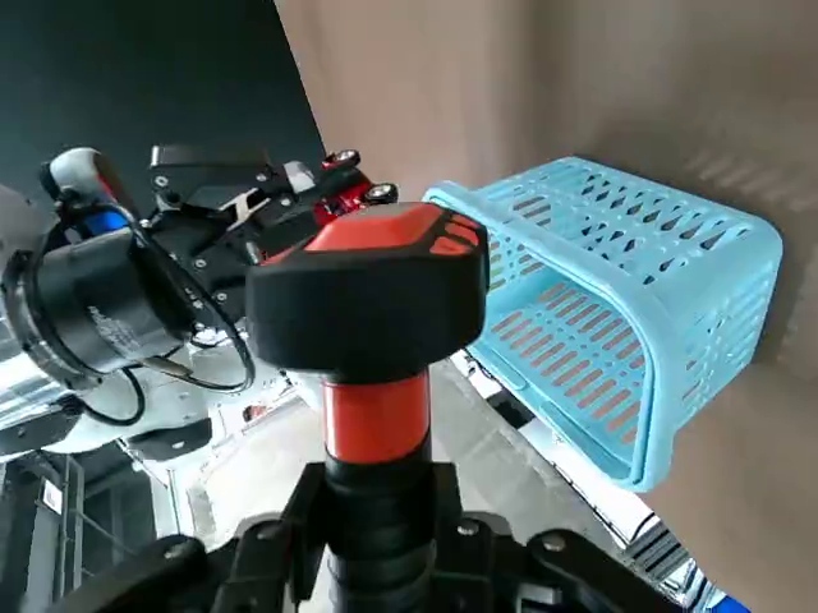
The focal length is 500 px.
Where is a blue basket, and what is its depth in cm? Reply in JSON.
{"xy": [632, 284], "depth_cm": 33.4}
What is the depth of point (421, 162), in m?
0.961
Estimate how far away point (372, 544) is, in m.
0.132
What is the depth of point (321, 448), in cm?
187.4
